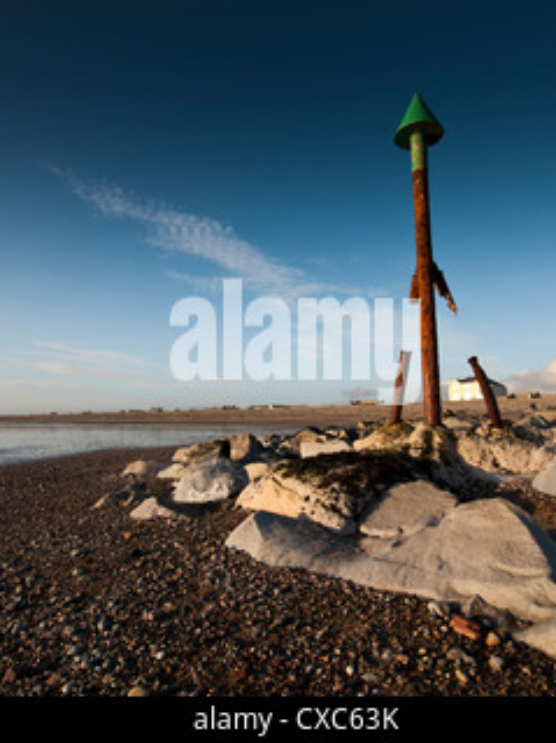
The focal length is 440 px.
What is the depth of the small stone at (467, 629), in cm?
371.7
